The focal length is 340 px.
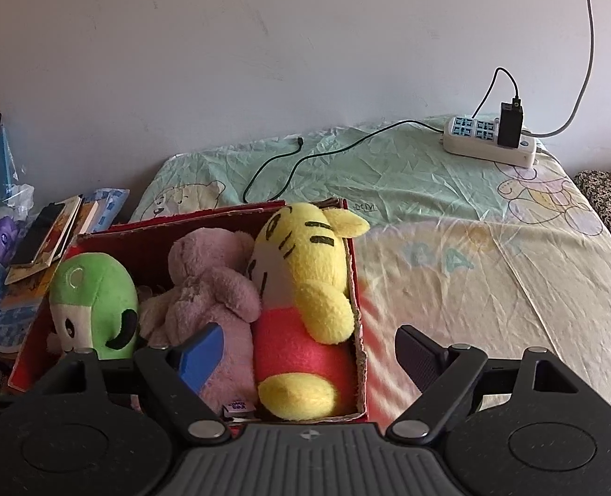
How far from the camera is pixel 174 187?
609 mm

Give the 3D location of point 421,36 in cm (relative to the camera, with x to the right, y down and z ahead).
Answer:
(21.0, -38.4, 52.3)

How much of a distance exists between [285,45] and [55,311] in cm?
55.3

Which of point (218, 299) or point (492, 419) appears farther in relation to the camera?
point (218, 299)

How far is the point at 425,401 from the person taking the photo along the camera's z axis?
0.066 meters

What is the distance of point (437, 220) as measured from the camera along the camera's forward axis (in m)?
0.434

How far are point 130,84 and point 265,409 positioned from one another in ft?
2.192

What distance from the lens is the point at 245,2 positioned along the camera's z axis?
0.487 meters

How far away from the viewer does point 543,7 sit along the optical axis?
435 mm

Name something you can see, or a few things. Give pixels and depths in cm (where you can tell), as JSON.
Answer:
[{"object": "red shirt", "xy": [292, 345], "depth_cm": 20.6}, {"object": "power strip", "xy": [489, 142], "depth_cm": 49.9}, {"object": "mauve bear", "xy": [213, 286], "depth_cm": 23.0}, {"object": "red cardboard box", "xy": [356, 282]}]

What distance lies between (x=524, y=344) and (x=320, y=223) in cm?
24.8

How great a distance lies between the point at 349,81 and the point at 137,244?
0.480 m

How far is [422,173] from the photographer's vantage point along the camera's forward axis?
0.517 m

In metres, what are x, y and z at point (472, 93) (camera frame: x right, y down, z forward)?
(0.334, -0.311, 0.594)

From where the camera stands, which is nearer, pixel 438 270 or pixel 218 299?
pixel 218 299

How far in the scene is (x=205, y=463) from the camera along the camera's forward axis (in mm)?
47

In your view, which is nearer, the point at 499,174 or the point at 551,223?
the point at 551,223

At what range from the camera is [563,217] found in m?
0.401
